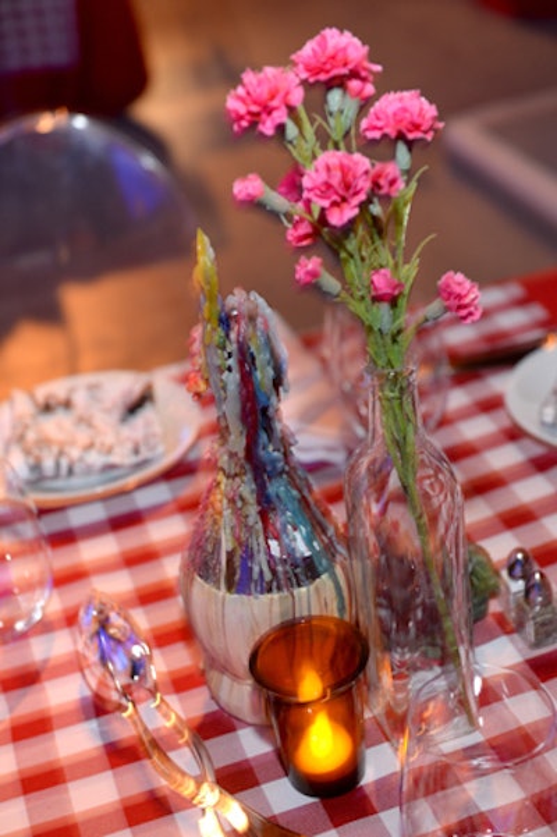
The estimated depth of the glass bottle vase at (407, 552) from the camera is 1.4 m.
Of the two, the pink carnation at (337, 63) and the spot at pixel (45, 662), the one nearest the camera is the pink carnation at (337, 63).
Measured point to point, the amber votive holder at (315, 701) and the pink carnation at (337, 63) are 0.4 m apart.
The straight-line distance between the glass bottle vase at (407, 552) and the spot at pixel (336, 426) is 0.4 m.
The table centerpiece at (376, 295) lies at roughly 1.2 m from the camera.
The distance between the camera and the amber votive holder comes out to 1.3 m.
